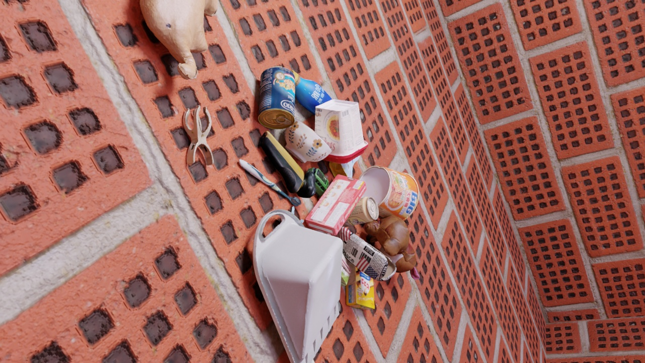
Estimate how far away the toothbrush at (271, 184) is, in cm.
93.5
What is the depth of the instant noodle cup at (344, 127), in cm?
108.6
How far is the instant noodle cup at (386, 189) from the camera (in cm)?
124.4
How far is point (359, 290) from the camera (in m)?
1.110
